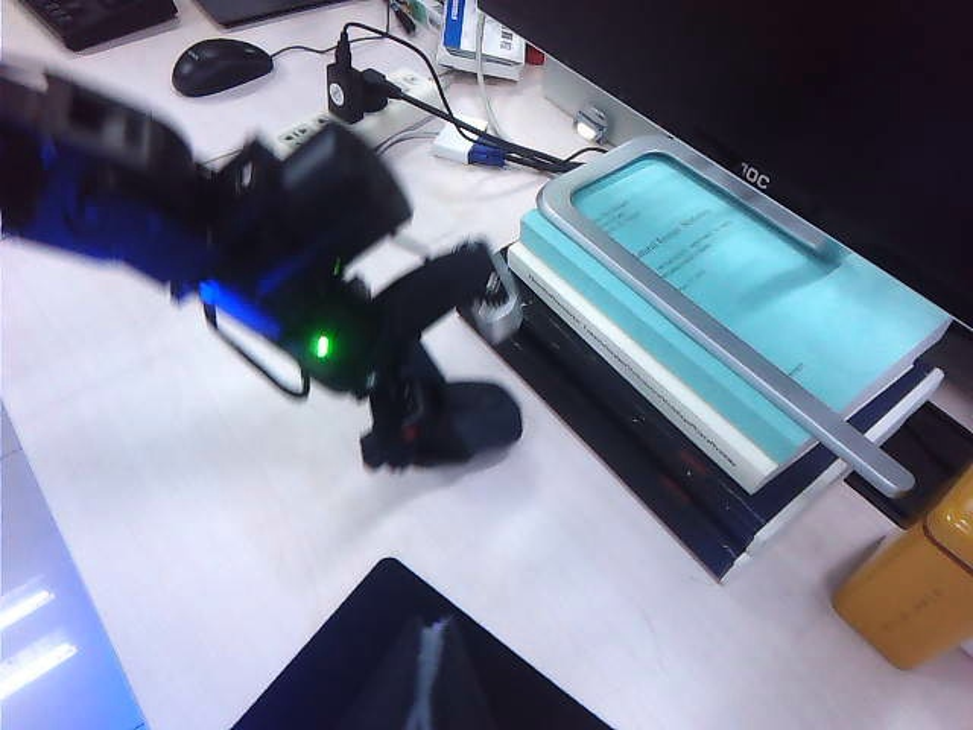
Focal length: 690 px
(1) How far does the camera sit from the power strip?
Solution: 28.1 in
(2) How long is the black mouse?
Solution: 3.9 in
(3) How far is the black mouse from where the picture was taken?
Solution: 29.7 in
